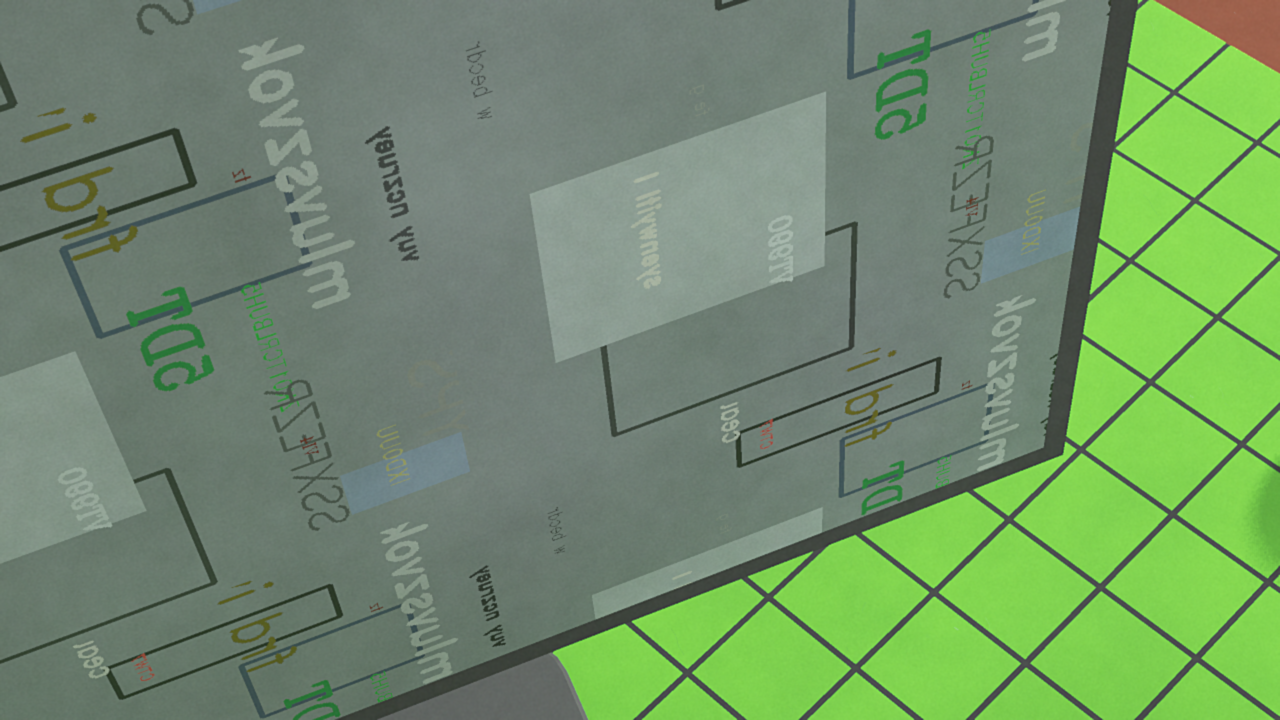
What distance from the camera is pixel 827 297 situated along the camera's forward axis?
642mm

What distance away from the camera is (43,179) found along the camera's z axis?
49.1cm

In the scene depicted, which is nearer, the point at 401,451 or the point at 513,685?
the point at 401,451

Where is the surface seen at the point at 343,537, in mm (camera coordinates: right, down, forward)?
(-85, 51, 639)

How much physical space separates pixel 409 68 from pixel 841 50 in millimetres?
117

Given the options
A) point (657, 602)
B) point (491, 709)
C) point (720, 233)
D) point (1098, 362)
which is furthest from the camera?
point (1098, 362)

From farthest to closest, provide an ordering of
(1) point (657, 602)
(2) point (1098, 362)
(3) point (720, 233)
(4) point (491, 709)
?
(2) point (1098, 362)
(4) point (491, 709)
(1) point (657, 602)
(3) point (720, 233)

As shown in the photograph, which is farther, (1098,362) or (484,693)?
(1098,362)

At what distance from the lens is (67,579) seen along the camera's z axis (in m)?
0.60

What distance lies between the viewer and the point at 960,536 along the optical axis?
0.92 metres

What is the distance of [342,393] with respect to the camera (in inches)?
23.19

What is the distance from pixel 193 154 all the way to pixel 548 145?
3.54 inches

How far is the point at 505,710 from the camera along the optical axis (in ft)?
2.87

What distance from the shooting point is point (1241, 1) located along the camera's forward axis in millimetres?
2325

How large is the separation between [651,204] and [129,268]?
5.37 inches

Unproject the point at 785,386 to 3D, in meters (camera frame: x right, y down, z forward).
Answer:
(0.044, 0.008, 0.669)

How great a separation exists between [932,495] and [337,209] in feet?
0.96

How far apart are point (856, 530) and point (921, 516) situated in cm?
17.8

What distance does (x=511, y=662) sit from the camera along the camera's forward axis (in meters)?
0.73

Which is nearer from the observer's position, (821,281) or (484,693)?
(821,281)

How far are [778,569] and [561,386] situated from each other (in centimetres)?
31.1

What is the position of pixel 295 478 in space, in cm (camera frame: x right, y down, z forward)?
(-9.4, 3.2, 60.9)

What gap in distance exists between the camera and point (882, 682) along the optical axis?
0.88m
